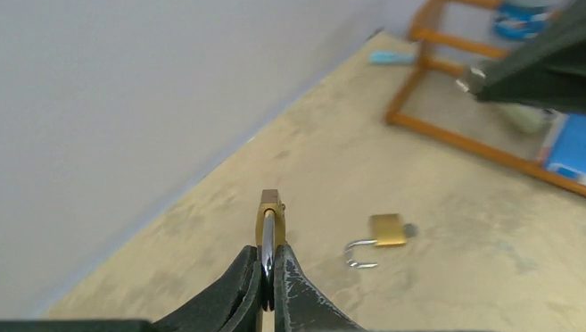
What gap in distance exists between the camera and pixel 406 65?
0.786 meters

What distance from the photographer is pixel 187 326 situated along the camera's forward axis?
7.0cm

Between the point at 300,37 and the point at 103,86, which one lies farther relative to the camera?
the point at 300,37

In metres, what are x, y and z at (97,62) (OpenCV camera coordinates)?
(-0.214, -0.113, 0.422)

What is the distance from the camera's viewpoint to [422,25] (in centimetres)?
58.9

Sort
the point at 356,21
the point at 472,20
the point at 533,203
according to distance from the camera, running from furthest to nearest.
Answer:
the point at 356,21
the point at 472,20
the point at 533,203

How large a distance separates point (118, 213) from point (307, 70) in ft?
1.372

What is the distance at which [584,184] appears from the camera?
541 mm

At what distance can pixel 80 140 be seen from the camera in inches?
17.61

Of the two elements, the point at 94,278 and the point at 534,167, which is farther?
the point at 534,167

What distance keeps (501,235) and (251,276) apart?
52.3 centimetres

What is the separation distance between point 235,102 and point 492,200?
0.420 meters

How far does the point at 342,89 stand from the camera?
0.752m

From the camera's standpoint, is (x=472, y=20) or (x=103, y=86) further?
(x=472, y=20)

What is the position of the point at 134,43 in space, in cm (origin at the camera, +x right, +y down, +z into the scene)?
(-18.2, -14.0, 44.5)

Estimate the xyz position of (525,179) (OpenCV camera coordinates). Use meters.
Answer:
(0.356, 0.022, 0.585)

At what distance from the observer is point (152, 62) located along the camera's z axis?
0.475 m

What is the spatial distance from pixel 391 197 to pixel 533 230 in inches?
7.84

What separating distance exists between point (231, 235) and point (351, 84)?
1.273 ft

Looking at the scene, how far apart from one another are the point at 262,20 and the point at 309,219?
0.307 m

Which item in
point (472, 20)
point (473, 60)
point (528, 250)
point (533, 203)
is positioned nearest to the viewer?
point (528, 250)

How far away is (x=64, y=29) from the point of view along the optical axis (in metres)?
0.383

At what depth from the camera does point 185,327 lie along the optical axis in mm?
70
